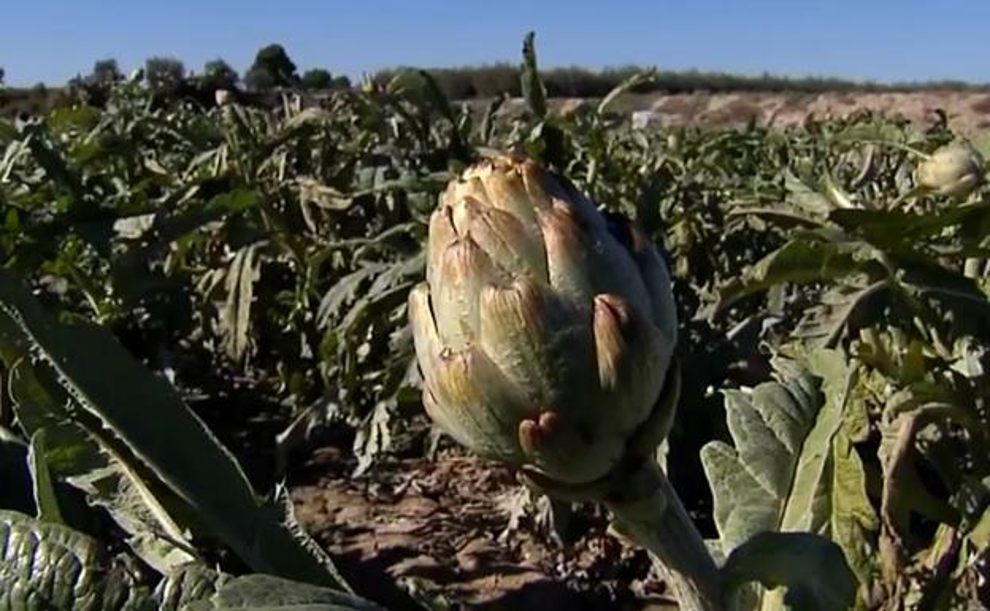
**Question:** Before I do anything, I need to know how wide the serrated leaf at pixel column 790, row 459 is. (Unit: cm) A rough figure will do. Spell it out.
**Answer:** Eight centimetres.

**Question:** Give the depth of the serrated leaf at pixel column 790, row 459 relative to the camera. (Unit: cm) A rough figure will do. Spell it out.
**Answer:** Ninety-eight centimetres.

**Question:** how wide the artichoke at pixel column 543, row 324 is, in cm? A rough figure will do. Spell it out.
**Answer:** Eight centimetres.

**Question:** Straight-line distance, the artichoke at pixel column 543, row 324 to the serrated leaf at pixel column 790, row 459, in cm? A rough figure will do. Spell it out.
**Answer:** Twenty-seven centimetres.

